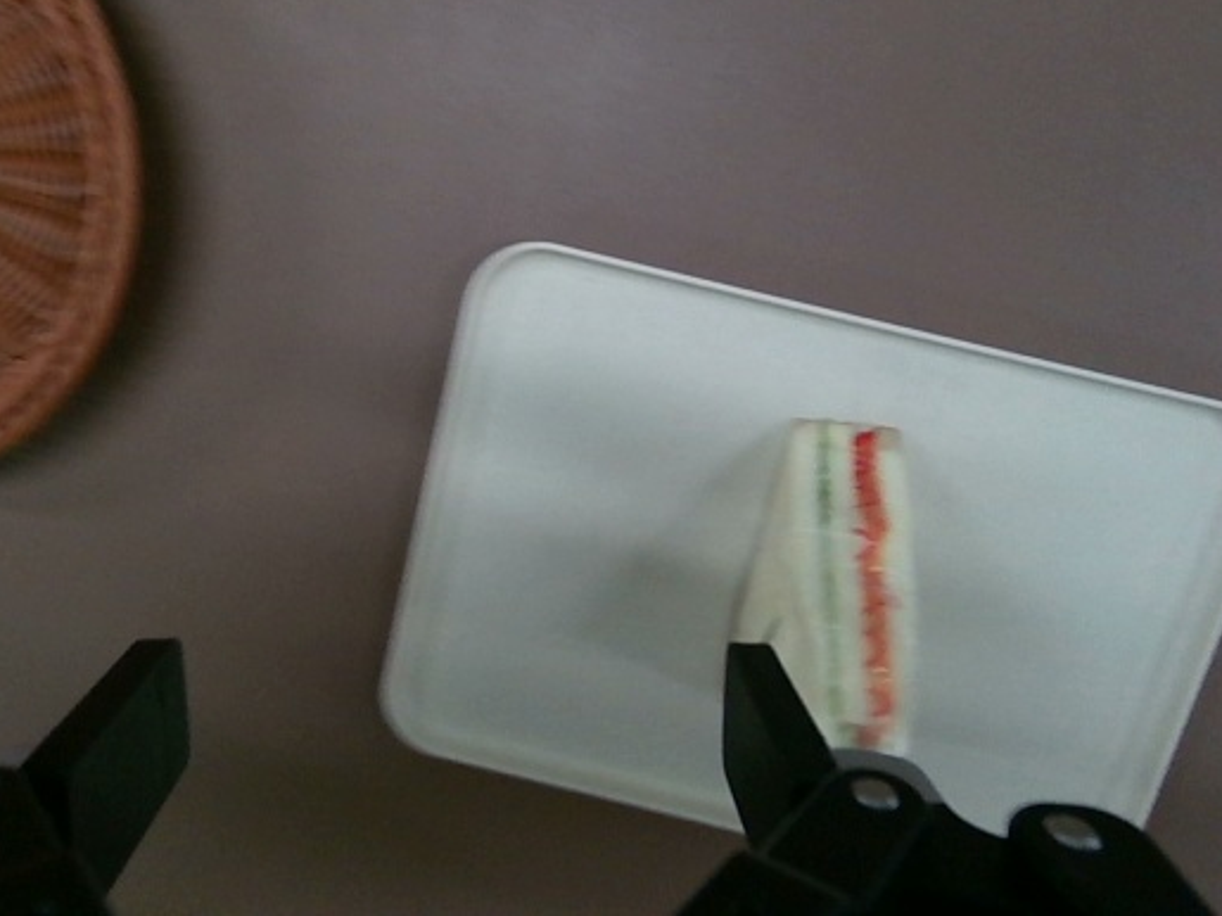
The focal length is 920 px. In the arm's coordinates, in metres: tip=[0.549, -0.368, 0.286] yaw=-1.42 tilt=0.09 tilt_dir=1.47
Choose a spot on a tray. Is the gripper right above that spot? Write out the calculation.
Tray: pixel (622, 404)
Going straight down, the gripper lands at: (551, 384)
Offset right in the picture ≈ 0.034 m
Offset up in the picture ≈ -0.009 m
Picture right, in the arm's axes = (cos(yaw), sin(yaw)) = (cos(-1.42), sin(-1.42)) = (0.150, -0.989)
Picture up, in the arm's axes = (-sin(yaw), cos(yaw)) = (0.989, 0.150)
Move = offset right × picture right + offset up × picture up = 0.034 × (0.150, -0.989) + (-0.009) × (0.989, 0.150) = (-0.004, -0.035) m
New position = tip + move = (0.549, -0.368) + (-0.004, -0.035) = (0.545, -0.403) m
Length of the move = √((-0.004)² + (-0.035)²) = 0.035 m
Lined up (within 0.02 m)? 0.035 ≥ 0.02, so no
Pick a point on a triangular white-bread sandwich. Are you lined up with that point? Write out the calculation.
Triangular white-bread sandwich: pixel (826, 596)
Going straight down, the gripper lands at: (551, 384)
Offset right in the picture ≈ 0.118 m
Offset up in the picture ≈ -0.079 m
Picture right, in the arm's axes = (cos(yaw), sin(yaw)) = (cos(-1.42), sin(-1.42)) = (0.150, -0.989)
Picture up, in the arm's axes = (-sin(yaw), cos(yaw)) = (0.989, 0.150)
Move = offset right × picture right + offset up × picture up = 0.118 × (0.150, -0.989) + (-0.079) × (0.989, 0.150) = (-0.060, -0.129) m
New position = tip + move = (0.549, -0.368) + (-0.060, -0.129) = (0.489, -0.497) m
Length of the move = √((-0.060)² + (-0.129)²) = 0.142 m
Lined up (within 0.02 m)? 0.142 ≥ 0.02, so no
